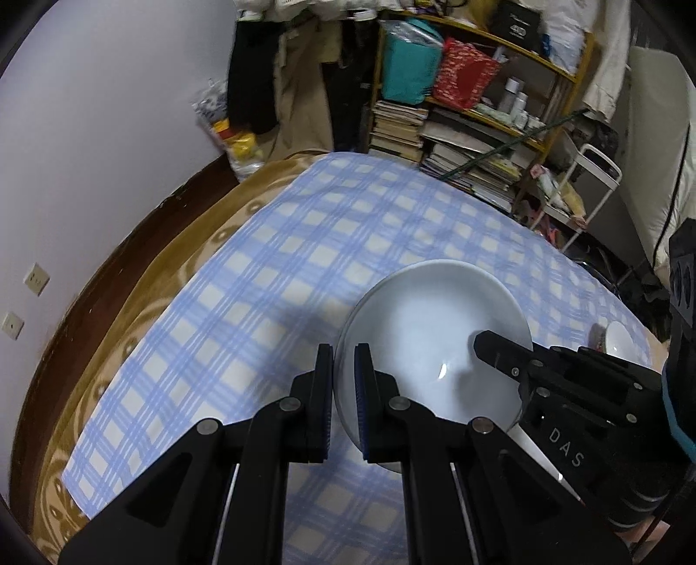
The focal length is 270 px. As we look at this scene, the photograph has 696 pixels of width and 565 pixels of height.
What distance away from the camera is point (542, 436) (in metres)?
0.064

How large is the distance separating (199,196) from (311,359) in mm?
1083

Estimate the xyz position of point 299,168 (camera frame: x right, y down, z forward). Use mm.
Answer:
(-85, -214, 467)

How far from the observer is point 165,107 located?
0.636m

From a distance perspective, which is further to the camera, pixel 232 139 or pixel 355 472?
pixel 232 139

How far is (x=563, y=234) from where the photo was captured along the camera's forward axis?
104.8 centimetres

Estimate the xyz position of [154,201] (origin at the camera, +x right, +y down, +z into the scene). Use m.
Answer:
(-0.750, -0.324, 0.831)

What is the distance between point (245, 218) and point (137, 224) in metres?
0.783

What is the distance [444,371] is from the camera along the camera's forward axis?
0.505 ft

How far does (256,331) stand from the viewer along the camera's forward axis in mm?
279

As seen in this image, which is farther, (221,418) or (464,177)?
(464,177)

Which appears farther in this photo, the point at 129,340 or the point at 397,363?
the point at 129,340

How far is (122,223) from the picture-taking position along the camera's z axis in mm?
732

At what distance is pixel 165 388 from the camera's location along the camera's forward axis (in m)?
0.235

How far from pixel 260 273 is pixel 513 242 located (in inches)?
15.57

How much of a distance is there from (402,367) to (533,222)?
0.950 m

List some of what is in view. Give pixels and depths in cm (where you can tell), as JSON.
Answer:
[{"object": "small bowl", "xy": [618, 339]}, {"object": "lilac wall", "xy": [109, 109]}, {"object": "large white bowl", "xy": [435, 343], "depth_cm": 15.6}, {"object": "tan cover", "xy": [144, 296]}, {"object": "crowded bookshelf", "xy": [470, 122], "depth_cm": 78.0}, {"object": "blue checked cloth", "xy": [279, 278], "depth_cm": 31.7}]

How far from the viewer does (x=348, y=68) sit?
0.788m
